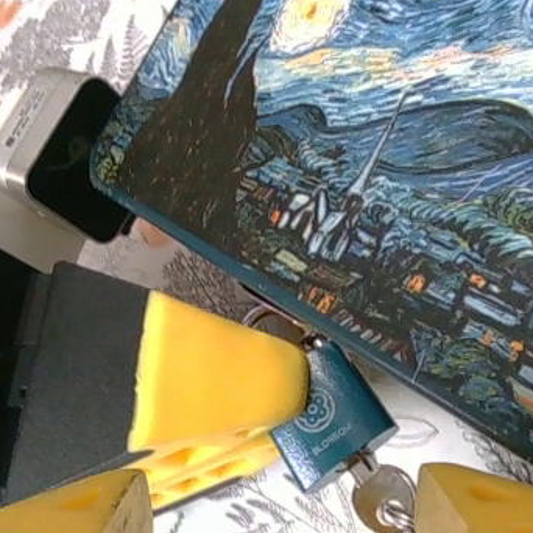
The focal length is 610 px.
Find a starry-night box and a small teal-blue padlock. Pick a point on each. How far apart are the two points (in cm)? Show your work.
Starry-night box: pixel (522, 123), depth: about 9.4 cm
Small teal-blue padlock: pixel (338, 416), depth: about 13.0 cm
Gap across the image: about 6.0 cm
Depth gap = 13.0 - 9.4 = 3.6 cm
Straight-line distance = sqrt(gap across the image^2 + depth gap^2) = sqrt(6.0^2 + 3.6^2) = 7.0 cm
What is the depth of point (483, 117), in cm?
9.9
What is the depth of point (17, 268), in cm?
16.0
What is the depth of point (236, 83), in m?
0.148
